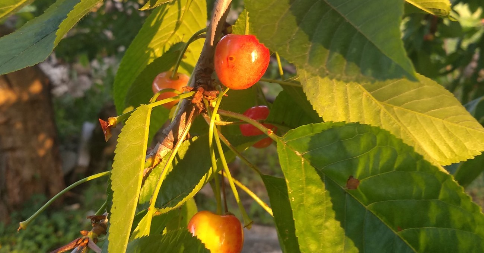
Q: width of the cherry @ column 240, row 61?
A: 2.1 cm
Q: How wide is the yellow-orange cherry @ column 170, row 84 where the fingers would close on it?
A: 1.7 cm
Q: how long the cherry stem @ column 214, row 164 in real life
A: 4.4 cm
